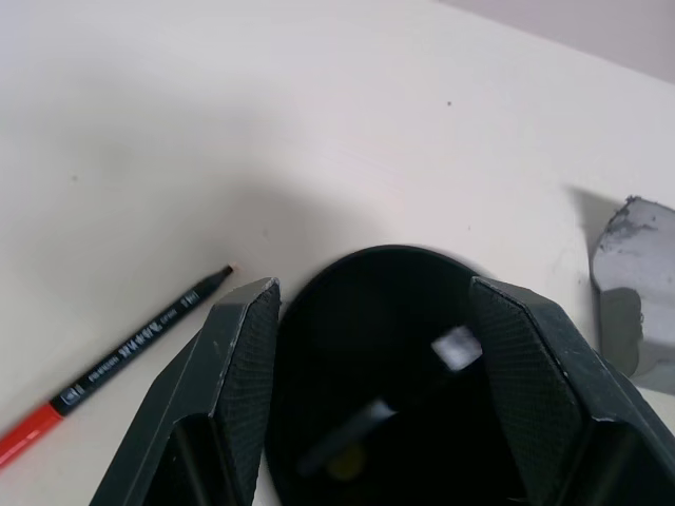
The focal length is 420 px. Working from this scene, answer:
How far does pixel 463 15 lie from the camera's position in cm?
38.4

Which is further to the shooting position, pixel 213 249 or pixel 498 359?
pixel 213 249

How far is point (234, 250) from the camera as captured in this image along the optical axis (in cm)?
24.2

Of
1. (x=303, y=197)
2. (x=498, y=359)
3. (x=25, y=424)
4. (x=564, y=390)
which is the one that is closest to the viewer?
(x=564, y=390)

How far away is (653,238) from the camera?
0.294 m

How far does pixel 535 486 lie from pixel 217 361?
0.059m

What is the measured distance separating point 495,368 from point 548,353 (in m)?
0.024

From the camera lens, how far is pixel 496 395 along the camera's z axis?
9.0 centimetres

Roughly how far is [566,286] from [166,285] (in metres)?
0.256

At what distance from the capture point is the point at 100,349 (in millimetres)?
208

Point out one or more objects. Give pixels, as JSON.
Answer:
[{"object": "cup", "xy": [401, 349]}]

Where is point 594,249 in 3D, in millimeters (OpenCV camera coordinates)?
(185, -3, 297)

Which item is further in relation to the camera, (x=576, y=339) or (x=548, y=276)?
(x=548, y=276)

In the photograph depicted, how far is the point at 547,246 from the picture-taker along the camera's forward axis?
29.1 centimetres

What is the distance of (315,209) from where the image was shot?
0.264 meters

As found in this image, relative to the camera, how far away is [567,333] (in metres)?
0.071

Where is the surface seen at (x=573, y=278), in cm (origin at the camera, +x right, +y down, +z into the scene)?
(16.2, 1.8, 28.5)
